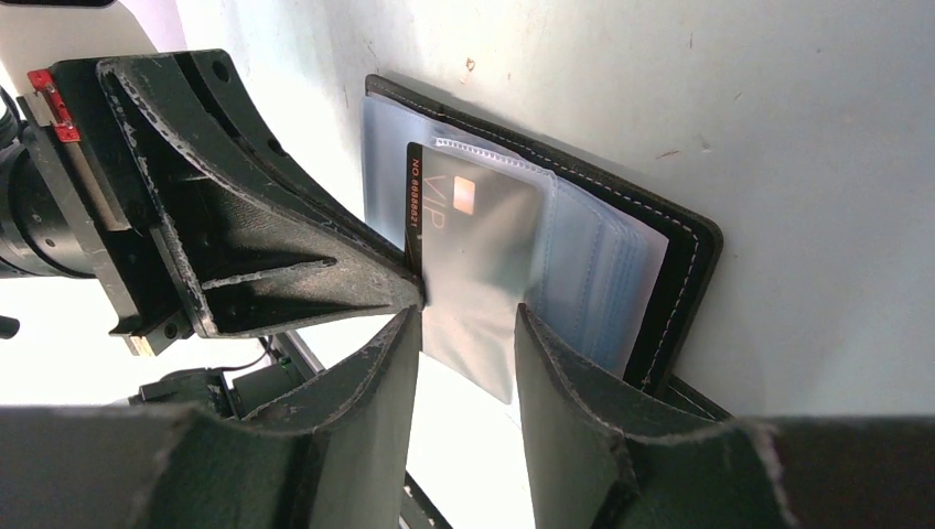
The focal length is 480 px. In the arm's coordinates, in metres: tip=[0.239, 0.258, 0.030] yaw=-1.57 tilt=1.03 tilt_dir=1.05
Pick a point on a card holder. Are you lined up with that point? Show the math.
Card holder: pixel (692, 234)
Going straight down, the gripper lands at: (500, 306)
Error right in the picture ≈ 0.057 m
Error up in the picture ≈ 0.044 m
Picture right, in the arm's axes = (cos(yaw), sin(yaw)) = (cos(-1.57), sin(-1.57)) = (0.001, -1.000)
Picture up, in the arm's axes = (-sin(yaw), cos(yaw)) = (1.000, 0.001)
Move = error right × picture right + error up × picture up = 0.057 × (0.001, -1.000) + 0.044 × (1.000, 0.001) = (0.044, -0.057) m
Target = tip + move = (0.239, 0.258) + (0.044, -0.057) = (0.283, 0.201) m
Length of the move = √(0.044² + (-0.057)²) = 0.072 m
Lined up (within 0.02 m)? 0.072 ≥ 0.02, so no
